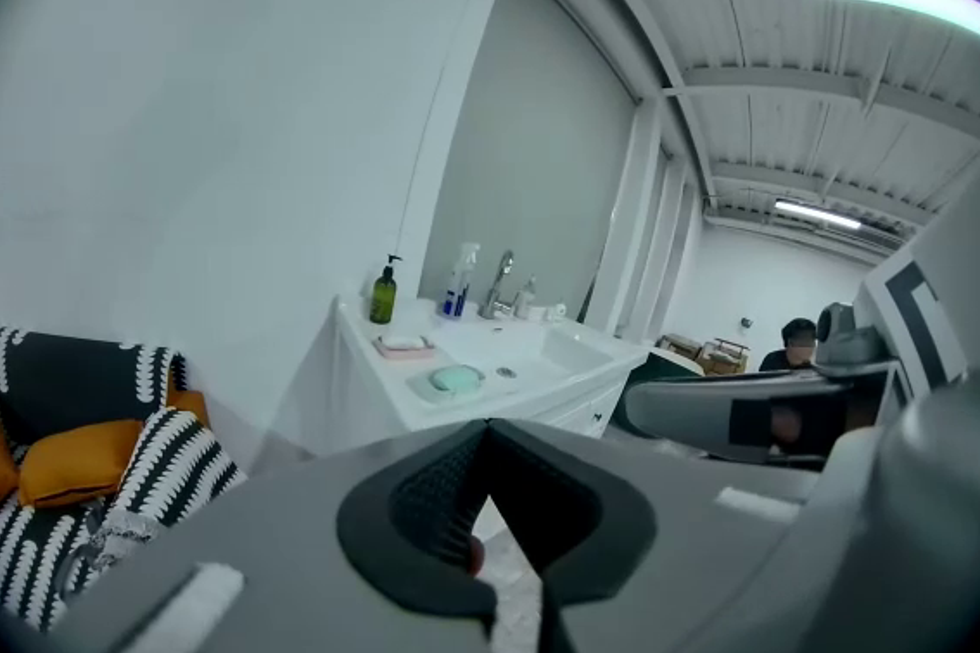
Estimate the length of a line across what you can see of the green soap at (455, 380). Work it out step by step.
Physical span ~ 8.7 cm
Edges: (431, 380), (479, 380)
Span in pixels = 479 - 431 = 48 px
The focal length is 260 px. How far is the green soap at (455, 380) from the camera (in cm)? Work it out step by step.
Depth = focal length * physical span / span in pixels = 260 * 8.7 / 48 = 47.1 cm
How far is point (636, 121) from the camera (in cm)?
182.1
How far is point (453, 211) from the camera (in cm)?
100.9
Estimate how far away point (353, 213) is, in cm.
61.7
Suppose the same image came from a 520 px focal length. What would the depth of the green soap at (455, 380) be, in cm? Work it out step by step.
Depth = focal length * physical span / span in pixels = 520 * 8.7 / 48 = 94.2 cm
